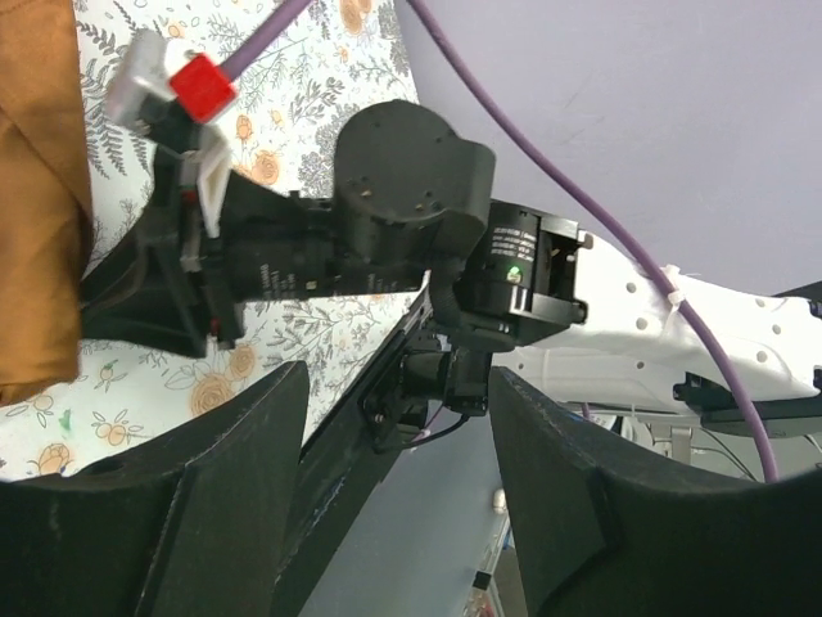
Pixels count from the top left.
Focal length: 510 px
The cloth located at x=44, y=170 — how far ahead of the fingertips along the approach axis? Around 14.4 cm forward.
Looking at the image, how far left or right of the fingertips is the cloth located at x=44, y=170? That's 18.9 cm left.
